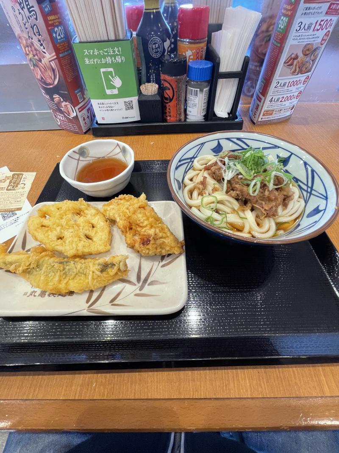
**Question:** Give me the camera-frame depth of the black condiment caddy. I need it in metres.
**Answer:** 0.449 metres

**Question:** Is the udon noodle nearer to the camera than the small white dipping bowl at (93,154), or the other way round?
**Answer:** the udon noodle

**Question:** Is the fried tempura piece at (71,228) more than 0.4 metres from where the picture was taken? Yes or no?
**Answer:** no

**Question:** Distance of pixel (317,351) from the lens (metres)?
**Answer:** 0.238 metres

